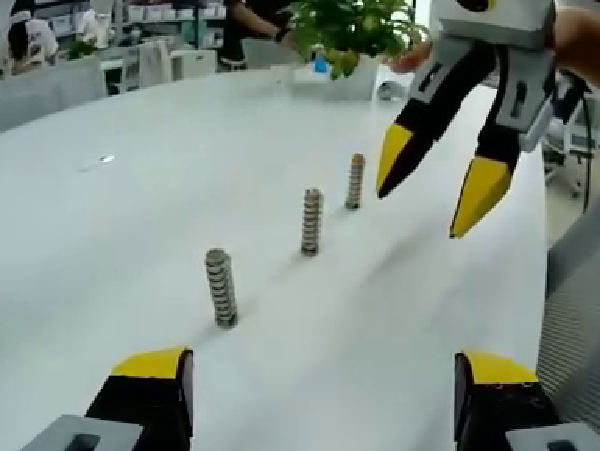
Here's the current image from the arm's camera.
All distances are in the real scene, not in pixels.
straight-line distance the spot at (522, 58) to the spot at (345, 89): 73 centimetres.
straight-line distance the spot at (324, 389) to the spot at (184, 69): 317 centimetres.
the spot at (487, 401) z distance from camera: 7 centimetres.
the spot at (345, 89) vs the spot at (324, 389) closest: The spot at (324, 389).
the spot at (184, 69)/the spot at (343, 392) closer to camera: The spot at (343, 392).
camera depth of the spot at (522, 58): 15 centimetres.
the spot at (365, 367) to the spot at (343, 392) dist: 2 centimetres.
